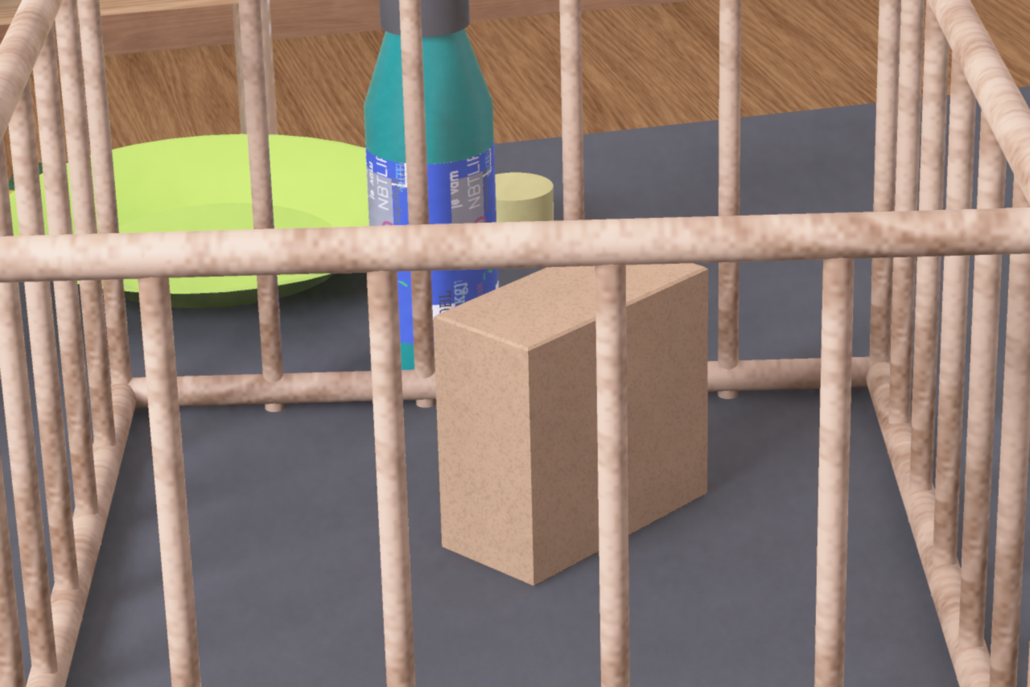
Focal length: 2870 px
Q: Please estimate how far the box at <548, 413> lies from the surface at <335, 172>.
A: It comes to 0.33 meters.
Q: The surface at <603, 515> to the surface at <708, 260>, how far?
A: That's roughly 0.07 meters.
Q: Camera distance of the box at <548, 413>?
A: Around 0.84 meters.
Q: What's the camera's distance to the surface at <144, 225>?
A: 1.13 meters or so.
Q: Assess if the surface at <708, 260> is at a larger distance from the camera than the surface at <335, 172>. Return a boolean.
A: False
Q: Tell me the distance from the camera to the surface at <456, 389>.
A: 0.85 meters, roughly.
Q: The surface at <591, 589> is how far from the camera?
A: 0.86 meters, roughly.
